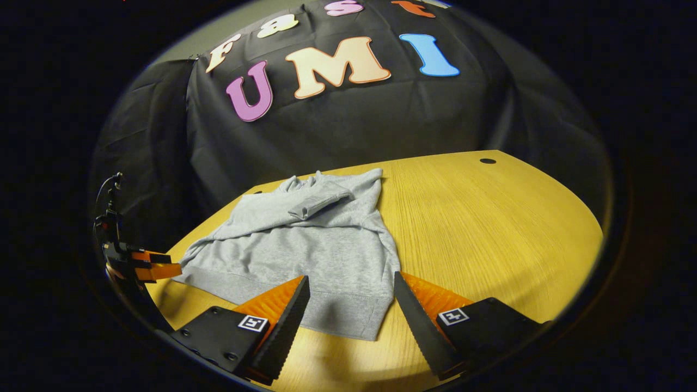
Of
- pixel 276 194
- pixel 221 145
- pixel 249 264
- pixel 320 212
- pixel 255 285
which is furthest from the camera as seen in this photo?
pixel 221 145

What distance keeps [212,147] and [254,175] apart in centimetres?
36.4

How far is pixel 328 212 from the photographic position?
312mm

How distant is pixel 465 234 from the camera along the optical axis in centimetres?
19.9

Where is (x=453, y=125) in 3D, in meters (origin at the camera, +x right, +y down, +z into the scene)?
(0.416, -0.338, 0.542)

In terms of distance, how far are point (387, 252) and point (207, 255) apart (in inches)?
14.63

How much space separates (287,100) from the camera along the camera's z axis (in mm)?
590

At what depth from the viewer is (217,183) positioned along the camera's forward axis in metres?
0.83

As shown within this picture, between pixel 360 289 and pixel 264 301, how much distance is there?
113mm

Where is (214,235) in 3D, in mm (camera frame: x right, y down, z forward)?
(-344, 101, 343)

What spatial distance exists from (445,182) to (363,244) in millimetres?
267

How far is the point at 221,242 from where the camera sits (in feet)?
1.06

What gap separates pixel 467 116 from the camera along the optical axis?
19.94 inches

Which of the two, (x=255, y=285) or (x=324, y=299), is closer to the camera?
(x=324, y=299)

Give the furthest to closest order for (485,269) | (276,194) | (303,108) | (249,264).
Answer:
(303,108) → (276,194) → (249,264) → (485,269)

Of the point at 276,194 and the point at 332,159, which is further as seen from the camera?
the point at 332,159

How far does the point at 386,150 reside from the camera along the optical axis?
654mm

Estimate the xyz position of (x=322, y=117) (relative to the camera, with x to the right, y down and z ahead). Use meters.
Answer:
(-0.104, -0.374, 0.618)

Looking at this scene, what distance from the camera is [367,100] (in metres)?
0.56

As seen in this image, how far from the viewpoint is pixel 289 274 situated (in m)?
0.21

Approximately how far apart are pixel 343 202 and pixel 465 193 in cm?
24.9

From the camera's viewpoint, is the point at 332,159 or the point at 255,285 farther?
the point at 332,159

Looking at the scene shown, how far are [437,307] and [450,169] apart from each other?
47.4 cm
